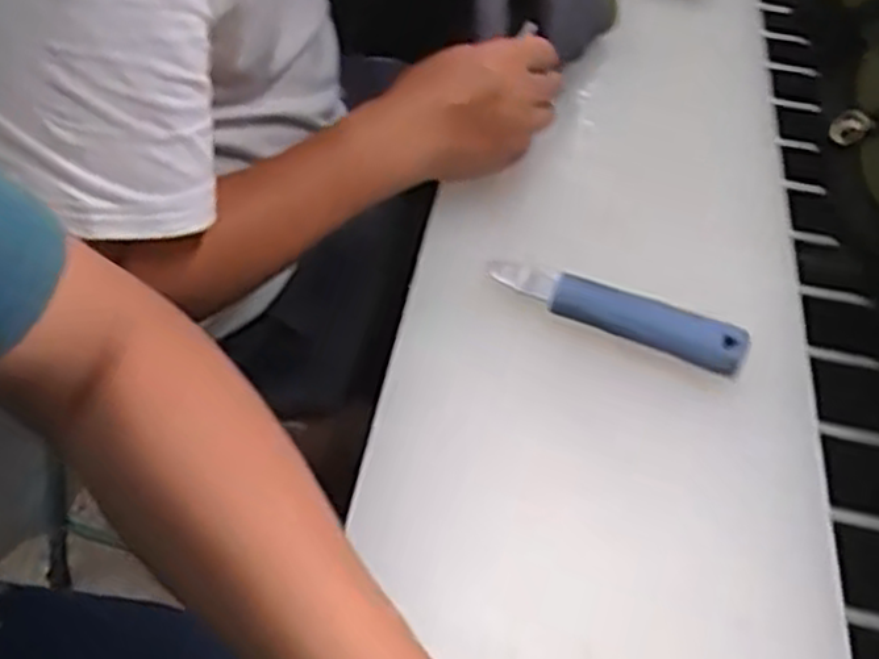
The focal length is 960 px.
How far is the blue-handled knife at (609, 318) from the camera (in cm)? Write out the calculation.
Edge pixels: (488, 270), (746, 358)
Actual size parallel to the image plane ≈ 16.5 cm
Size in the image = √((746 - 488)² + (358 - 270)²) = 273 px
Distance from the camera = focal length × actual size / size in the image = 960 × 16.5 / 273 = 58.0 cm
